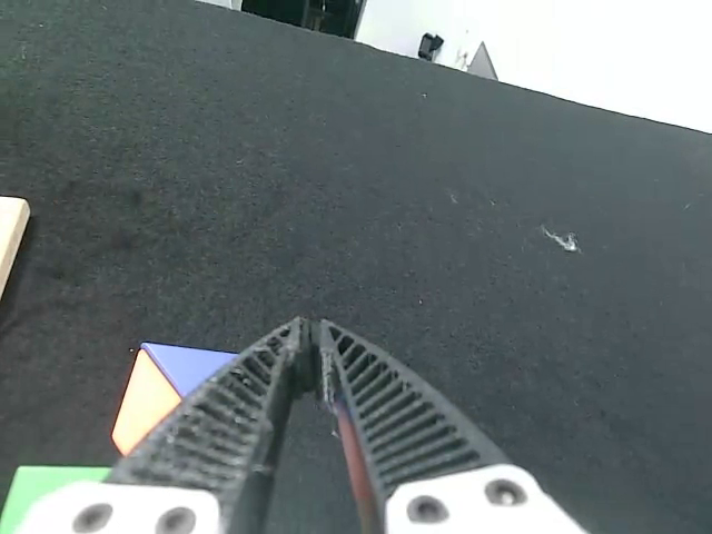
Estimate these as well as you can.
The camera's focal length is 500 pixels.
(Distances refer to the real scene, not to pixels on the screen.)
**What's the as-the-crow-flies distance from the point at (452, 41) to the point at (197, 475)? Reply in plain English.**
In the real scene, the point at (452, 41) and the point at (197, 475) are separated by 118.3 cm, point to point.

**What distance is the point at (78, 71) from the camera at? Reply in plain English.**
The distance between the lens and the point at (78, 71) is 28.6 cm.

**I want to know how far the point at (197, 475) is from the camera. Reply in plain English.**
In camera coordinates, the point at (197, 475) has a depth of 8.3 cm.

**Not the pixel distance, the real one: how far is the point at (320, 146) from the point at (78, 71)? Reply in plain English.**
Between the point at (320, 146) and the point at (78, 71), the distance is 14.2 cm.

